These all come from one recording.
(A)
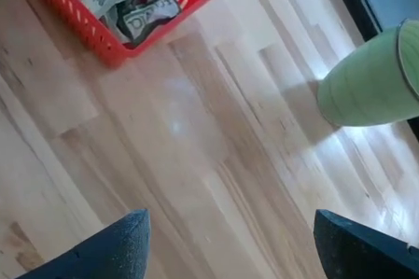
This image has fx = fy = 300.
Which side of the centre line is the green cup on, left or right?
right
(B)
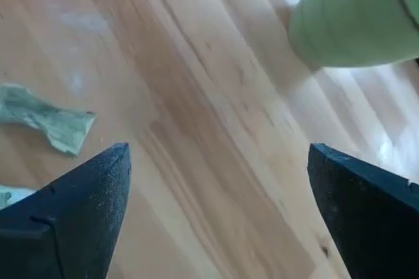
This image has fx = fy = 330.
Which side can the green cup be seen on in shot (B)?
right
